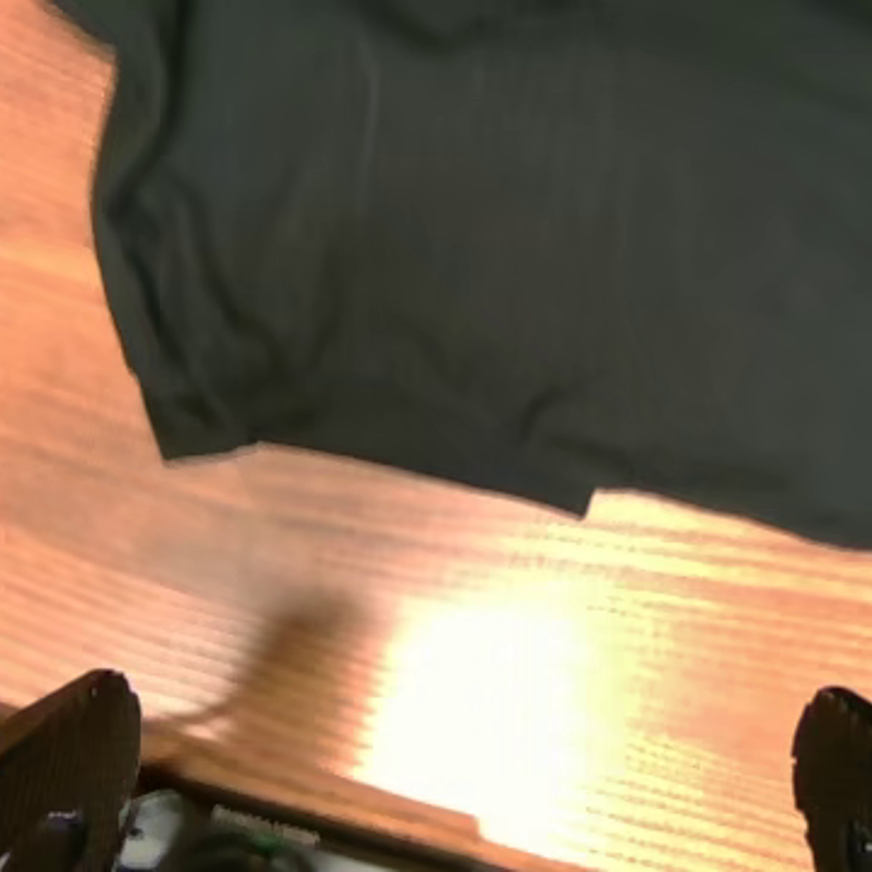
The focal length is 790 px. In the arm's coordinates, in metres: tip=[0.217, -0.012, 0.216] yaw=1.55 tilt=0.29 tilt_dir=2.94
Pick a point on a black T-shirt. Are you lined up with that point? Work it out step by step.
Black T-shirt: pixel (778, 262)
Going straight down, the gripper lands at: (441, 427)
Offset right in the image: about 0.136 m
Offset up in the image: about 0.067 m
Image right, in the arm's axes = (cos(yaw), sin(yaw)) = (cos(1.55), sin(1.55)) = (0.021, 1.000)
Image up, in the arm's axes = (-sin(yaw), cos(yaw)) = (-1.000, 0.021)
Move = offset right * image right + offset up * image up = 0.136 * (0.021, 1.000) + 0.067 * (-1.000, 0.021) = (-0.064, 0.137) m
New position = tip + move = (0.217, -0.012) + (-0.064, 0.137) = (0.153, 0.125) m
Length of the move = sqrt((-0.064)^2 + 0.137^2) = 0.151 m
Lined up (within 0.02 m)? 0.151 >= 0.02, so no
